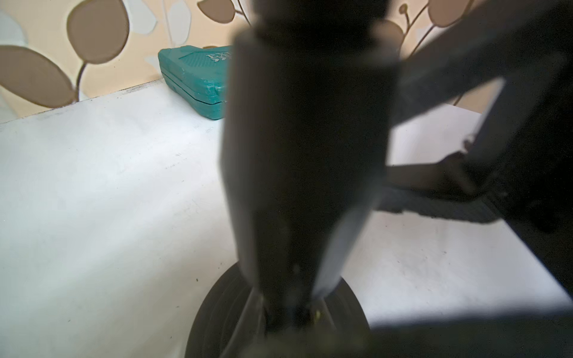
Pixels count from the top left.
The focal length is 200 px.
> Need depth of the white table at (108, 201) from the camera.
19.7 cm
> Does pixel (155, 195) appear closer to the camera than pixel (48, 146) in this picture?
yes
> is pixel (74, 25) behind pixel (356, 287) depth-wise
yes
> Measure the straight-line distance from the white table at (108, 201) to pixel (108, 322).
11.1 cm
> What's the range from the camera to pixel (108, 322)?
13.2 cm
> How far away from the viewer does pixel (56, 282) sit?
14.6 cm
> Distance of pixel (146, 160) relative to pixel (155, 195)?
6.1 cm
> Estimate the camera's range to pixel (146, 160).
24.1 cm
